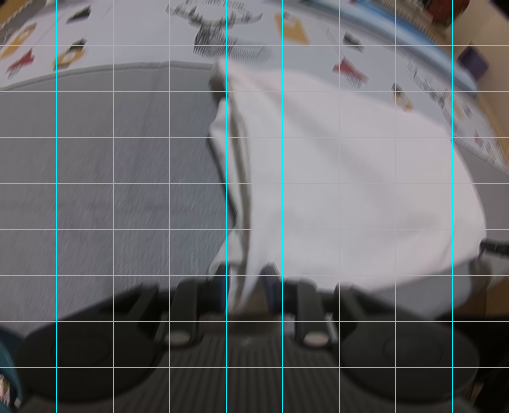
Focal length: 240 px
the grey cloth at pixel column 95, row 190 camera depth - 0.19 meters
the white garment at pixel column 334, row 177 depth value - 0.22 meters
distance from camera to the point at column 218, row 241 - 0.21 meters
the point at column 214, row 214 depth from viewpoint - 0.21 meters
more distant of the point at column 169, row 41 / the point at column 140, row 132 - the point at column 169, row 41
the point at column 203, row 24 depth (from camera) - 0.32 meters
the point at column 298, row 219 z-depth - 0.19 meters
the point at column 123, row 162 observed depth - 0.21 meters
